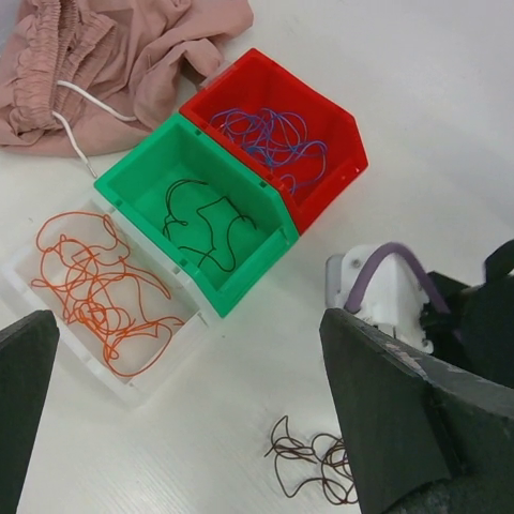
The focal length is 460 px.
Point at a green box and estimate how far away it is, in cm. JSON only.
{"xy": [228, 214], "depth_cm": 52.8}
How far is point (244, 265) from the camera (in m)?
0.463
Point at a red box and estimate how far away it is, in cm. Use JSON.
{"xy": [254, 86], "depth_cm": 53.5}
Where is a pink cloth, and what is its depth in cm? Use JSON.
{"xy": [108, 45], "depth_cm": 55.7}
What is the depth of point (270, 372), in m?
0.471
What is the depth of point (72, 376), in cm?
47.4
